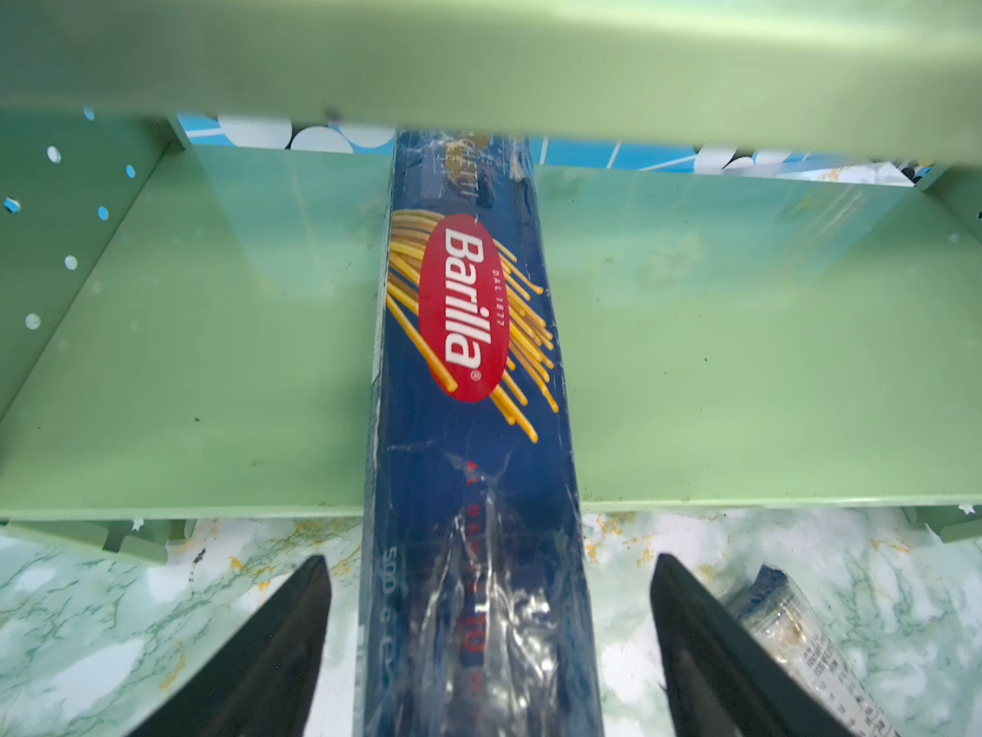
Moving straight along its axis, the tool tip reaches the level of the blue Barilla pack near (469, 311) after 7.4 centimetres.
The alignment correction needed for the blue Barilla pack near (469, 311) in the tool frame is 0.4 centimetres to the left and 3.0 centimetres up.
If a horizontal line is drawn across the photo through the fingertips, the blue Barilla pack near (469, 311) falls above it.
